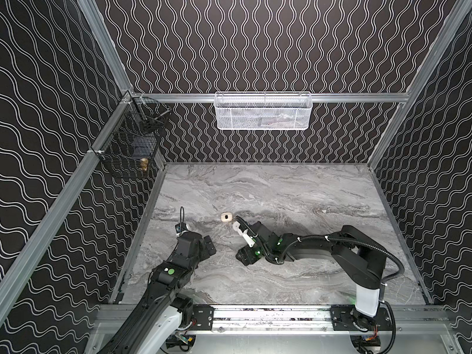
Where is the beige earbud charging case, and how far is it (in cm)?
(225, 217), 99.2 cm
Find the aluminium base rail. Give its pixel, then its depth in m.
(227, 319), 0.772 m
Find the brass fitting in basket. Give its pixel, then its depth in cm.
(144, 161), 83.3 cm
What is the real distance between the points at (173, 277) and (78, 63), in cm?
70.3
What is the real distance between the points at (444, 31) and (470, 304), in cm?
89.6
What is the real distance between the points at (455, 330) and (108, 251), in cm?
124.4
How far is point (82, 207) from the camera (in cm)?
69.3
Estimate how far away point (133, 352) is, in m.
0.50
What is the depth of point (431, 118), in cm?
84.1
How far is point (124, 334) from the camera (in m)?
0.46
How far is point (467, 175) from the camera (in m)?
0.68
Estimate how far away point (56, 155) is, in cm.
59.4
